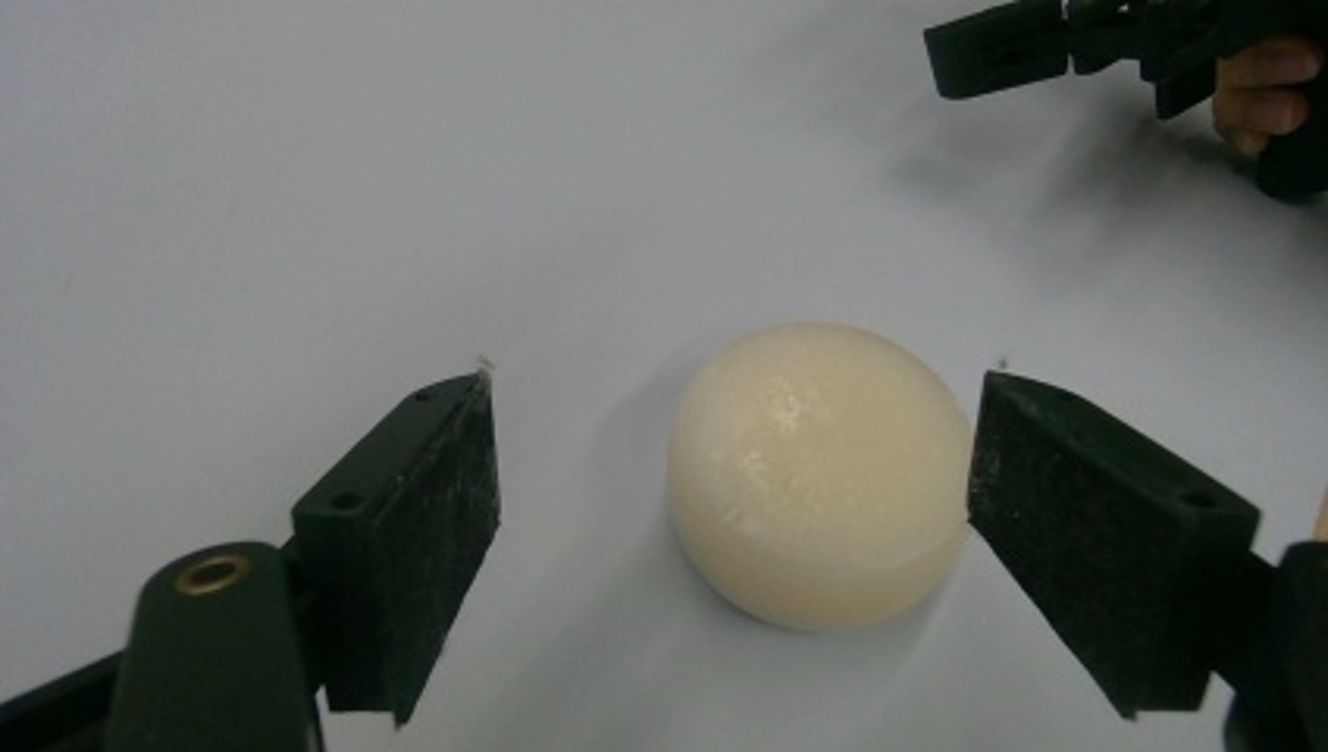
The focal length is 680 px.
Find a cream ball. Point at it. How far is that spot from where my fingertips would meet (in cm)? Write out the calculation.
Where the fingertips would meet: at (722, 421), depth ≈ 11.4 cm
Cream ball: at (815, 471), depth ≈ 13.1 cm
Ahead = object depth - fingertip depth = 13.1 - 11.4 = 1.7 cm
Right of the fingertips ≈ 2.0 cm
Down from the fingertips ≈ 1.1 cm
Distance = √(ahead² + right² + down²) = √(1.7² + 2.0² + 1.1²) = 2.8 cm
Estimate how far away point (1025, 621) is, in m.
0.155
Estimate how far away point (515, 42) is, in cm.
27.6
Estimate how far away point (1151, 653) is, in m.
0.068
